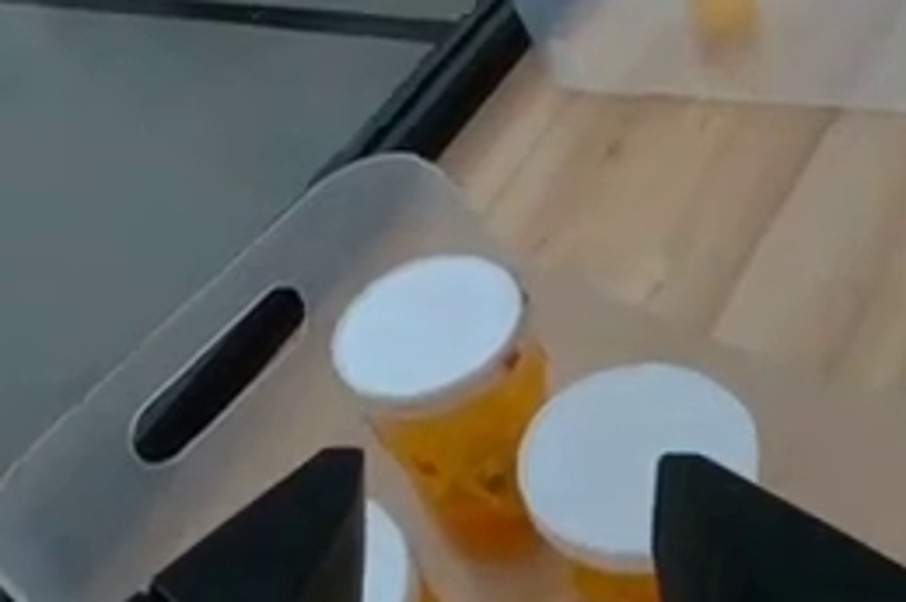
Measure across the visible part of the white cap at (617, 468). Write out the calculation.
Physical size ≈ 4.6 cm
Endpoints: (543, 533), (715, 384)
Size in the image = √((715 − 543)² + (533 − 384)²) = 228 px
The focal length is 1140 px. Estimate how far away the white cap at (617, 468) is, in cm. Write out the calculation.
Distance from the camera = focal length × physical size ÷ size in the image = 1140 × 4.6 ÷ 228 = 23.0 cm
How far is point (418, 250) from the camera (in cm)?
30.6
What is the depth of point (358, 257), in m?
0.31
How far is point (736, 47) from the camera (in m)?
0.38
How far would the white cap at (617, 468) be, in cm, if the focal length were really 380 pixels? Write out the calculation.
Distance from the camera = focal length × physical size ÷ size in the image = 380 × 4.6 ÷ 228 = 7.7 cm
